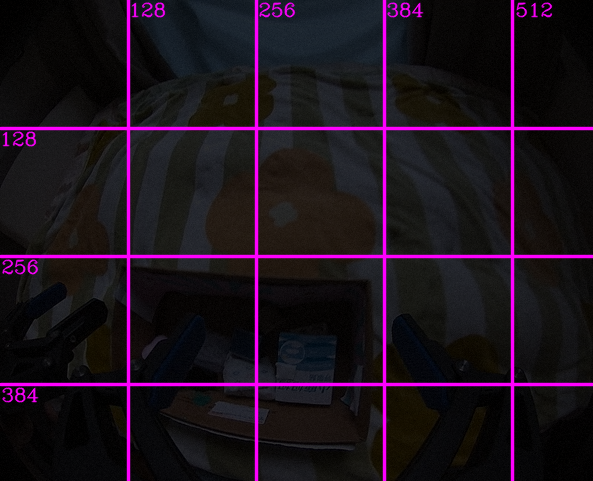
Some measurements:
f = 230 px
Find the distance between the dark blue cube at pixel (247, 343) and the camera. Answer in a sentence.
The dark blue cube at pixel (247, 343) sits 26.2 cm from the camera.
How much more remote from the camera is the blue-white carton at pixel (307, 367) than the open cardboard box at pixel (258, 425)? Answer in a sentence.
Relative to the open cardboard box at pixel (258, 425), the blue-white carton at pixel (307, 367) is further back by 4.9 cm.
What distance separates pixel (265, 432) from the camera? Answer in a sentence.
The range from the camera to pixel (265, 432) is 17.2 cm.
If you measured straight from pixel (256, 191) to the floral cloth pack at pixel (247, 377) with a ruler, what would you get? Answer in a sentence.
The 3D distance between pixel (256, 191) and the floral cloth pack at pixel (247, 377) comes to 30.0 cm.
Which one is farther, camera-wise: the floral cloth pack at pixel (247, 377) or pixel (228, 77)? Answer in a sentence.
Of the pair the floral cloth pack at pixel (247, 377) and pixel (228, 77), the one farther out is pixel (228, 77).
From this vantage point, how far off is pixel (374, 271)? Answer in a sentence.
The camera's distance to pixel (374, 271) comes out to 30.0 cm.
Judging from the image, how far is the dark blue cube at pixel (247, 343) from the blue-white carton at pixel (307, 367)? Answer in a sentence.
The vector from the dark blue cube at pixel (247, 343) to the blue-white carton at pixel (307, 367) has a length of 8.1 cm.
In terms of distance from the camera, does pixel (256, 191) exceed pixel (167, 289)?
yes
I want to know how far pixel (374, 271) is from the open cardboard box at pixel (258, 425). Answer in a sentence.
The straight-line distance between pixel (374, 271) and the open cardboard box at pixel (258, 425) is 24.2 cm.
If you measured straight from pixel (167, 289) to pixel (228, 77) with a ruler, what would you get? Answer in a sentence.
The actual distance between pixel (167, 289) and pixel (228, 77) is close to 64.7 cm.
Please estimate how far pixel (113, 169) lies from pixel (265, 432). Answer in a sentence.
distance from pixel (113, 169) to pixel (265, 432) is roughly 62.5 cm
